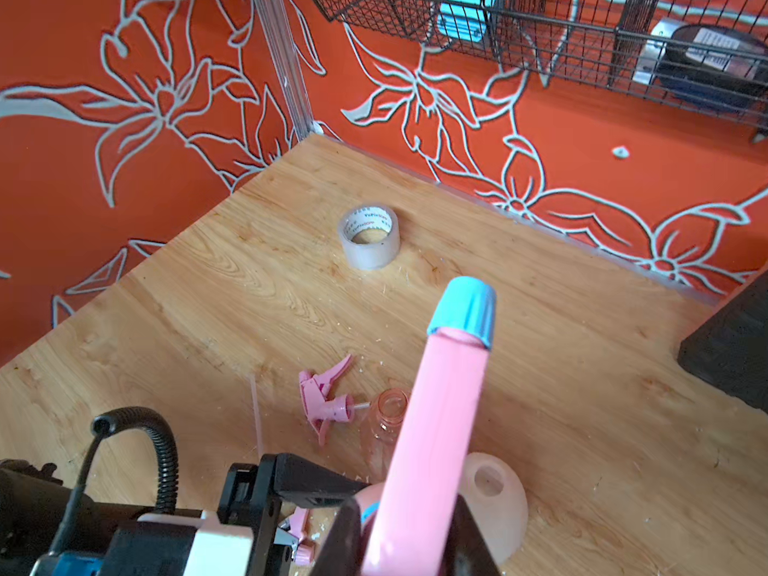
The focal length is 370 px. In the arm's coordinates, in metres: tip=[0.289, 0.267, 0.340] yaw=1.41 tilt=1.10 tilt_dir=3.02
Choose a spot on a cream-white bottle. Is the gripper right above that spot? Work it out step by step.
Cream-white bottle: at (492, 499)
Going straight down, the gripper lands at: (406, 516)
Offset right in the picture ≈ 0.048 m
Offset up in the picture ≈ 0.039 m
Picture right, in the arm's axes = (cos(yaw), sin(yaw)) = (cos(1.41), sin(1.41)) = (0.160, 0.987)
Picture up, in the arm's axes = (-sin(yaw), cos(yaw)) = (-0.987, 0.160)
Move = offset right × picture right + offset up × picture up = 0.048 × (0.160, 0.987) + 0.039 × (-0.987, 0.160) = (-0.031, 0.054) m
New position = tip + move = (0.289, 0.267) + (-0.031, 0.054) = (0.258, 0.321) m
Distance to move = √((-0.031)² + 0.054²) = 0.062 m
Lined up (within 0.02 m)? 0.062 ≥ 0.02, so no
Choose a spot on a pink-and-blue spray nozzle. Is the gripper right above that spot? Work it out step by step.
Pink-and-blue spray nozzle: at (439, 407)
Going straight down, the gripper lands at: (406, 516)
Offset right in the picture ≈ 0.010 m
Offset up in the picture ≈ 0.016 m
Picture right, in the arm's axes = (cos(yaw), sin(yaw)) = (cos(1.41), sin(1.41)) = (0.160, 0.987)
Picture up, in the arm's axes = (-sin(yaw), cos(yaw)) = (-0.987, 0.160)
Move = offset right × picture right + offset up × picture up = 0.010 × (0.160, 0.987) + 0.016 × (-0.987, 0.160) = (-0.014, 0.012) m
New position = tip + move = (0.289, 0.267) + (-0.014, 0.012) = (0.275, 0.279) m
Distance to move = √((-0.014)² + 0.012²) = 0.018 m
Lined up (within 0.02 m)? 0.018 < 0.02, so yes
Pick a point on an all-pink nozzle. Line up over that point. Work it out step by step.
All-pink nozzle: at (319, 400)
Going straight down, the gripper lands at: (406, 516)
Offset right in the picture ≈ -0.130 m
Offset up in the picture ≈ 0.165 m
Picture right, in the arm's axes = (cos(yaw), sin(yaw)) = (cos(1.41), sin(1.41)) = (0.160, 0.987)
Picture up, in the arm's axes = (-sin(yaw), cos(yaw)) = (-0.987, 0.160)
Move = offset right × picture right + offset up × picture up = -0.130 × (0.160, 0.987) + 0.165 × (-0.987, 0.160) = (-0.184, -0.102) m
New position = tip + move = (0.289, 0.267) + (-0.184, -0.102) = (0.105, 0.165) m
Distance to move = √((-0.184)² + (-0.102)²) = 0.210 m
Already lined up (within 0.02 m)? 0.210 ≥ 0.02, so no
